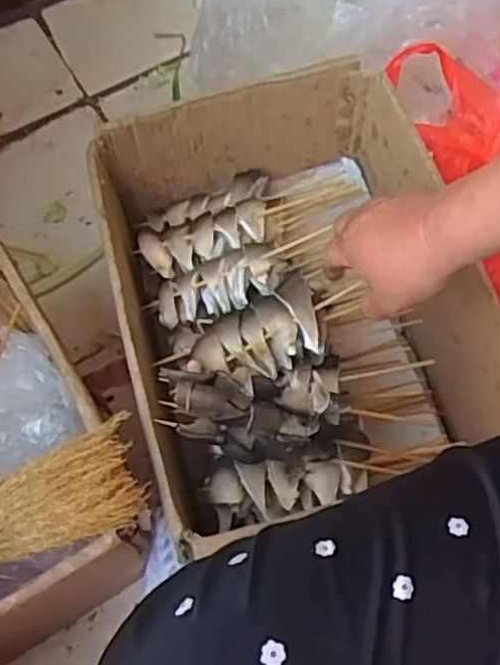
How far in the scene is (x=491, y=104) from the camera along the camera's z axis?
2.856ft

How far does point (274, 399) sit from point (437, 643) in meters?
0.311

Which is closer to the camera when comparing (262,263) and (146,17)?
(262,263)

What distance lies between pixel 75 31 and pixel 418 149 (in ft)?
2.104

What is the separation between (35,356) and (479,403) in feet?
1.338

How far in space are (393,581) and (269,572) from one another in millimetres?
43

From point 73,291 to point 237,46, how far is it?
375 millimetres

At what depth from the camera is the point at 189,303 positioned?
25.37 inches

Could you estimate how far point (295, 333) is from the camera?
1.858 feet

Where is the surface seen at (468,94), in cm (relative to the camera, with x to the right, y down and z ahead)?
(27.3, -29.7, 86.2)

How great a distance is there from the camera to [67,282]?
33.22 inches

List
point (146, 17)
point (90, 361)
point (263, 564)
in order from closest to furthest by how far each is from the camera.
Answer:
point (263, 564), point (90, 361), point (146, 17)

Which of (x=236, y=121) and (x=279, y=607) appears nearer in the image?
(x=279, y=607)

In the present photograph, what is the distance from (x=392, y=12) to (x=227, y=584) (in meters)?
0.841

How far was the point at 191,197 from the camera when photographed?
774 millimetres

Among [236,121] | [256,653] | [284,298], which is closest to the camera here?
[256,653]

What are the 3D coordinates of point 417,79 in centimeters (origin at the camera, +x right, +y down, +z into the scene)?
(23.1, -34.9, 95.4)

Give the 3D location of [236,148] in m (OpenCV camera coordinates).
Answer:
(-0.014, -0.195, 0.736)

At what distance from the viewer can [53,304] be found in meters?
0.834

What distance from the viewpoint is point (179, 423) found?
53.2 cm

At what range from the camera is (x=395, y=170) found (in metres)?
0.682

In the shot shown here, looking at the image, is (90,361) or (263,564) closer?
(263,564)

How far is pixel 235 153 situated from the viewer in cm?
74.0
